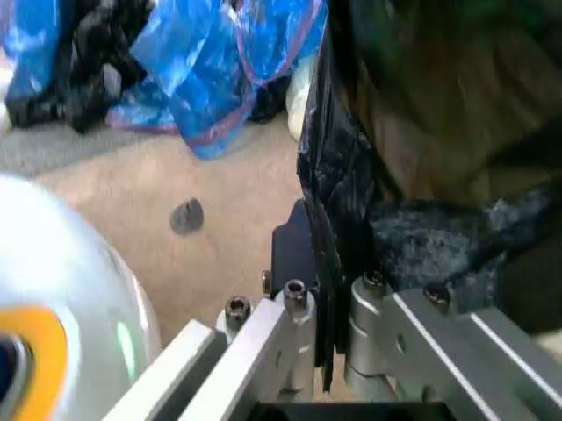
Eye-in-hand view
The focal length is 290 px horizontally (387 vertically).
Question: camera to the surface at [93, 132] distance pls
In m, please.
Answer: The surface at [93, 132] sits about 0.791 m away.

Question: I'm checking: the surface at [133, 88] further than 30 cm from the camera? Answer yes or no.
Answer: Yes

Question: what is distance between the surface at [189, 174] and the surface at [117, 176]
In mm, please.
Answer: roughly 181 mm

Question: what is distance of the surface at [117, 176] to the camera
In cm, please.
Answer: 67.6 cm.

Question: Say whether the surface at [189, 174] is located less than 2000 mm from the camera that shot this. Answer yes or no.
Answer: Yes

